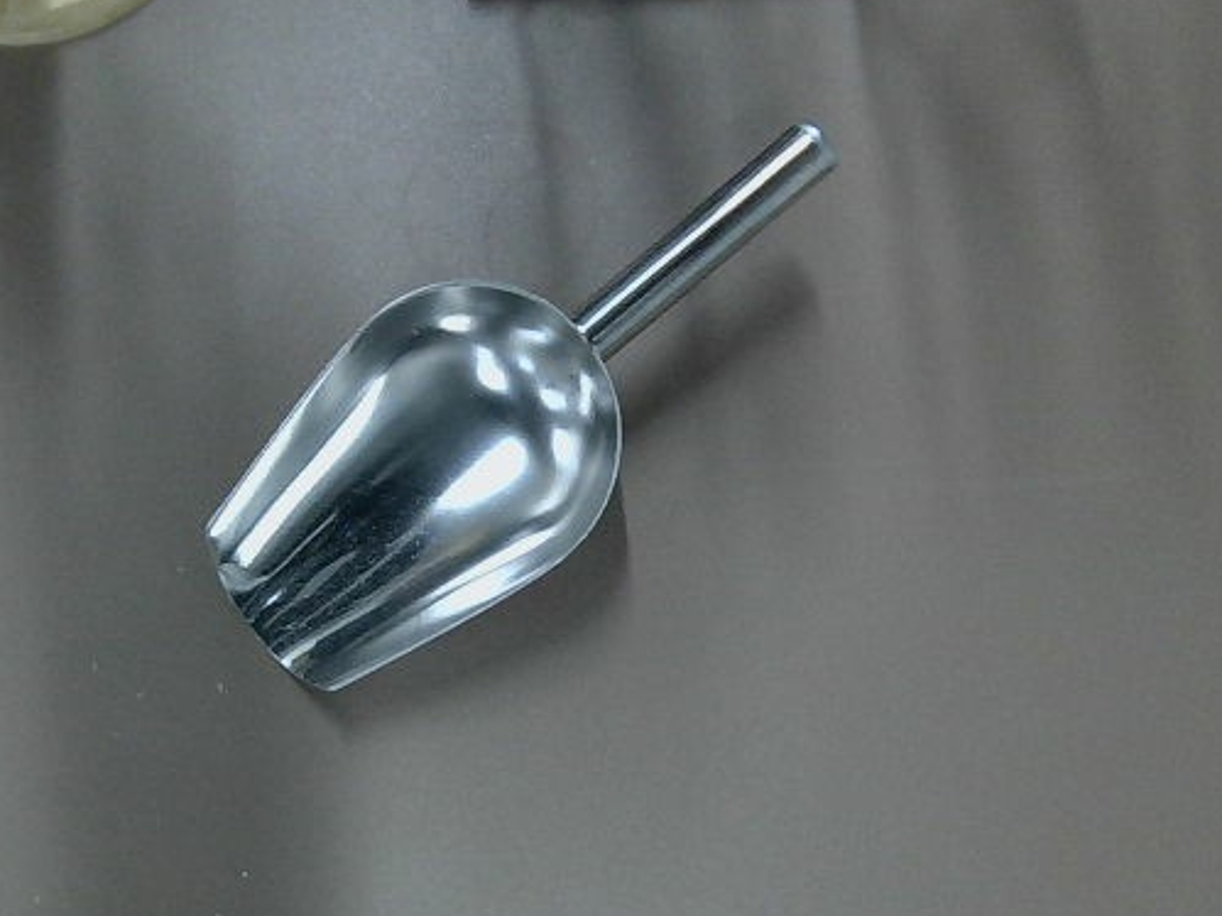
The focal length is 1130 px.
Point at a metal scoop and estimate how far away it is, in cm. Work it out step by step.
Position in the image: (444, 464)
Opposite edges: (265, 640), (694, 211)
Size in the image = sqrt((694 - 265)^2 + (640 - 211)^2) = 607 px
Real size ≈ 19.4 cm
Distance = focal length * real size / size in the image = 1130 * 19.4 / 607 = 36.1 cm
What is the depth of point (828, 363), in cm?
38.7
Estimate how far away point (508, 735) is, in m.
0.38
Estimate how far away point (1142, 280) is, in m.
0.39
